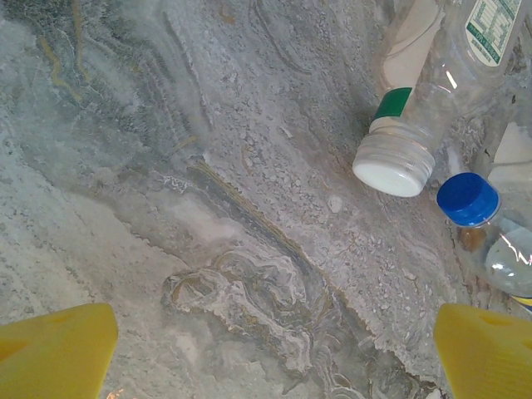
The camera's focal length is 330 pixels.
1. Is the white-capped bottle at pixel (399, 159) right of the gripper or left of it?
In the photo, the white-capped bottle at pixel (399, 159) is found to the right of the gripper.
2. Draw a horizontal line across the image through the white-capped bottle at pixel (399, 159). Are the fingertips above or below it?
The fingertips appear below the white-capped bottle at pixel (399, 159) in the image.
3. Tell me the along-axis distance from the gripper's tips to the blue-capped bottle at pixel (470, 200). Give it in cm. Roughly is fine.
The remaining forward travel before the fingers are even with the blue-capped bottle at pixel (470, 200) is 10 cm.
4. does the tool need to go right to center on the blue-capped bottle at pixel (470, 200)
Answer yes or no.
Yes.
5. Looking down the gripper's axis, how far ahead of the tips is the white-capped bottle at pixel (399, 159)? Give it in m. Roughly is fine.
The gripper's remaining advance to be level with the white-capped bottle at pixel (399, 159) is 0.09 m.
